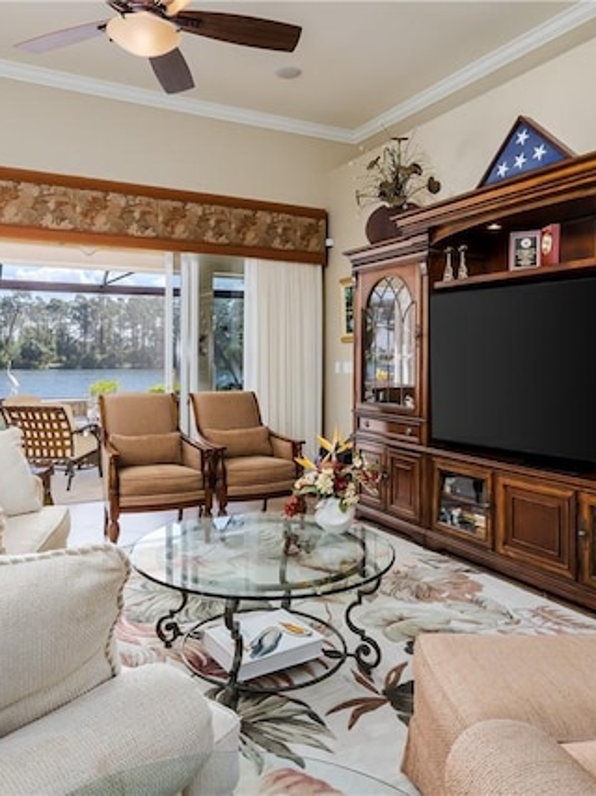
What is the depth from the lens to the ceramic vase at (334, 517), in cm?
281.6
